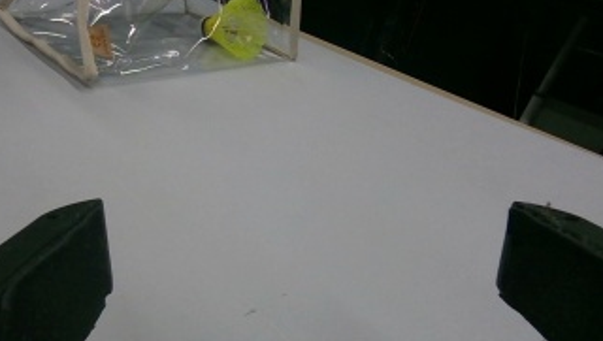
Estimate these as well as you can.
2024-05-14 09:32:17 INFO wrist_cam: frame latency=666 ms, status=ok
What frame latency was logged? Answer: 666 ms
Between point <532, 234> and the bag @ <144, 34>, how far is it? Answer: ~447 millimeters
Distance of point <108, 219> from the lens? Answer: 201 millimeters or so.
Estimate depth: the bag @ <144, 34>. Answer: Somewhere near 439 millimeters.
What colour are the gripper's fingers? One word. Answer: Black
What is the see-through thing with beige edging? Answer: A clear plastic bag
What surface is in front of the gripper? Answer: A white tabletop
